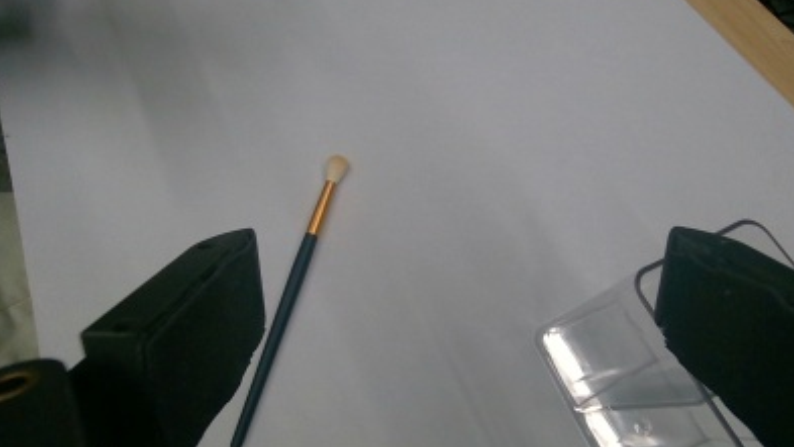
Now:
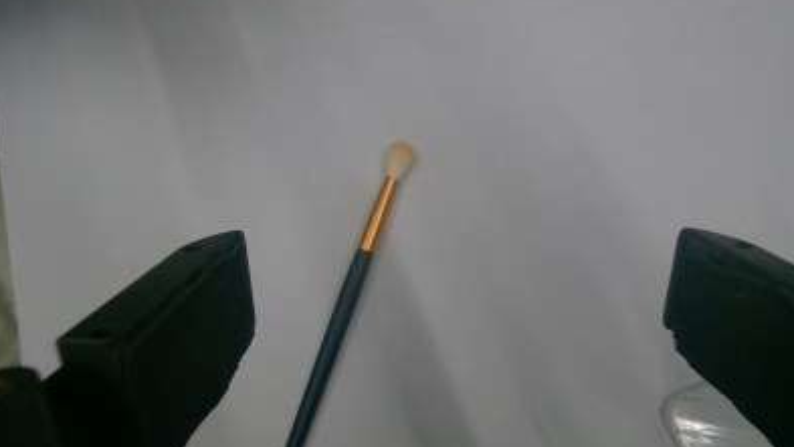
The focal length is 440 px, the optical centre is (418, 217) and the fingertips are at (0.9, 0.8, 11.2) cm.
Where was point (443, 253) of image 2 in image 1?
[372, 234]
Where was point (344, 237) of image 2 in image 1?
[294, 226]
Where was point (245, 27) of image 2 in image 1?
[213, 75]
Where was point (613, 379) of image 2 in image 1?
[500, 317]
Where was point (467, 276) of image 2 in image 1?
[391, 249]
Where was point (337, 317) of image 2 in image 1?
[290, 284]
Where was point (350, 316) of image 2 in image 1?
[300, 283]
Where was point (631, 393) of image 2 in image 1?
[513, 326]
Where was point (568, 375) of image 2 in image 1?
[467, 316]
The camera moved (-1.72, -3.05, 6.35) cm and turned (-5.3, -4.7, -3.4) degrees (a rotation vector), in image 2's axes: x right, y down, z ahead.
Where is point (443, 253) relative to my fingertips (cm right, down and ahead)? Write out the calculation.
Match in image 1: (372, 234)
Lens distortion: small
With the camera's turn undone = (372, 234) rotated by (5.3, 4.7, 3.4) degrees = (409, 192)
Shift in y = 192 - 253 = -61 px
Pixels from centre = 192 - 217 = -25 px
Depth = (focal length * move down - pixels from centre * move ahead) / shift = (440 * (-3.05) - (-25) * 6.35) / (-61) = (-1342 - (-158.75)) / (-61) = -1183.25 / (-61) = 19.4 cm
Right of the camera = (x - centre x) * depth / focal length = (443 - 418) * 19.4 / 440 = 1.1 cm
Down from the camera = (y - centre y) * depth / focal length = (253 - 217) * 19.4 / 440 = 1.6 cm
From the fingertips = (right, down, depth) - fingertips = (1.1, 1.6, 19.4) - (0.9, 0.8, 11.2) = (0.2, 0.8, 8.2) cm
Would the fingertips close on that exact spot? no
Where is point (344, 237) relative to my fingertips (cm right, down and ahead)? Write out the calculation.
Match in image 1: (294, 226)
Lens distortion: small
With the camera's turn undone = (294, 226) rotated by (5.3, 4.7, 3.4) degrees = (333, 179)
Shift in y = 179 - 237 = -58 px
Pixels from centre = 179 - 217 = -38 px
Depth = (focal length * move down - pixels from centre * move ahead) / shift = (440 * (-3.05) - (-38) * 6.35) / (-58) = (-1342 - (-241.3)) / (-58) = -1100.7 / (-58) = 19.0 cm
Right of the camera = (x - centre x) * depth / focal length = (344 - 418) * 19.0 / 440 = -3.2 cm
Down from the camera = (y - centre y) * depth / focal length = (237 - 217) * 19.0 / 440 = 0.9 cm
From the fingertips = (right, down, depth) - fingertips = (-3.2, 0.9, 19.0) - (0.9, 0.8, 11.2) = (-4.1, 0.1, 7.8) cm
Would the fingertips close on that exact spot? no
